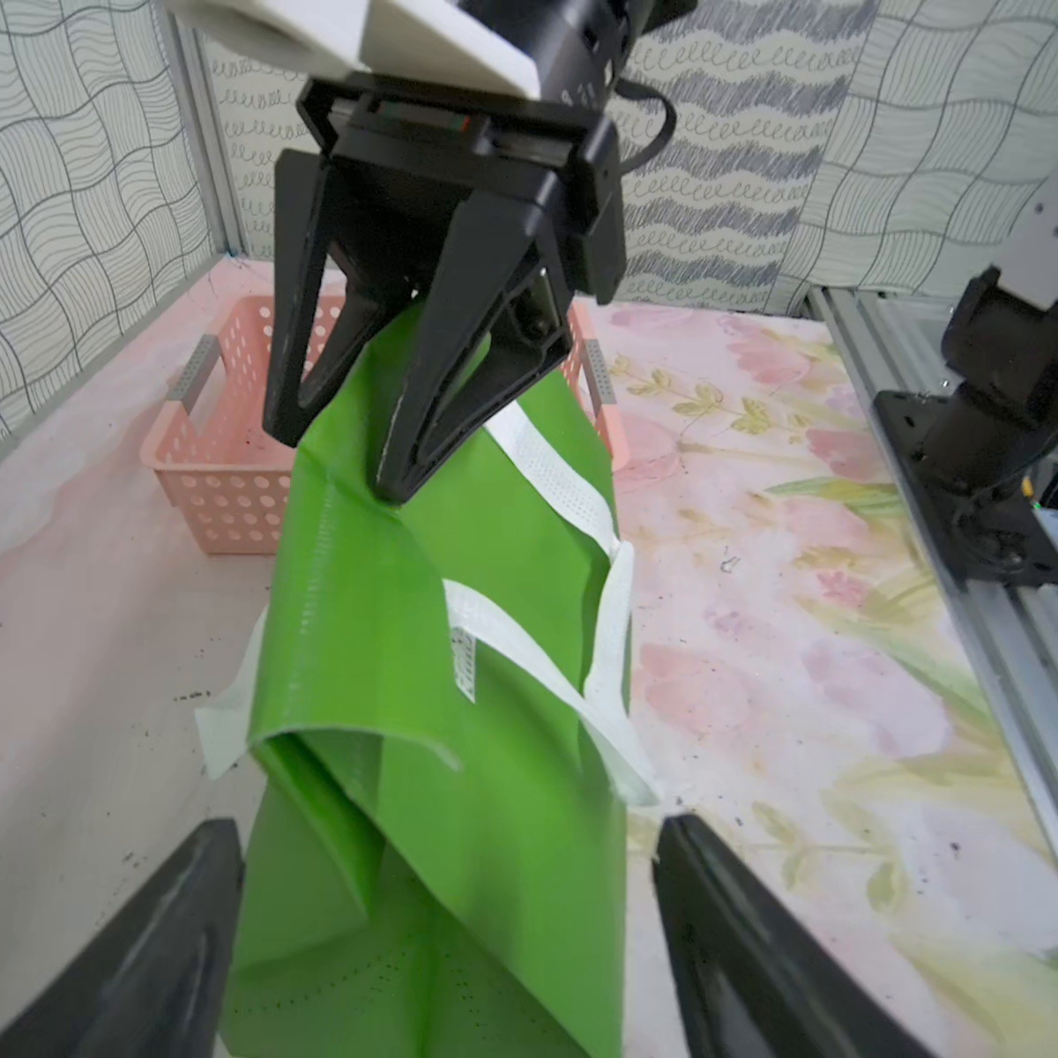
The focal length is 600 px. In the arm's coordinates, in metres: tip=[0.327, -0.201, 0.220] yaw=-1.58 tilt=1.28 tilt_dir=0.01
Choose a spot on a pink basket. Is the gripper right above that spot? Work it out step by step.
Pink basket: at (221, 468)
Where the gripper would land: (458, 915)
Offset right in the image ≈ -0.139 m
Offset up in the image ≈ 0.237 m
Image right, in the arm's axes = (cos(yaw), sin(yaw)) = (cos(-1.58), sin(-1.58)) = (-0.009, -1.000)
Image up, in the arm's axes = (-sin(yaw), cos(yaw)) = (1.000, -0.009)
Move = offset right * image right + offset up * image up = -0.139 * (-0.009, -1.000) + 0.237 * (1.000, -0.009) = (0.238, 0.137) m
New position = tip + move = (0.327, -0.201) + (0.238, 0.137) = (0.565, -0.064) m
Length of the move = sqrt(0.238^2 + 0.137^2) = 0.275 m
Lined up (within 0.02 m)? 0.275 >= 0.02, so no
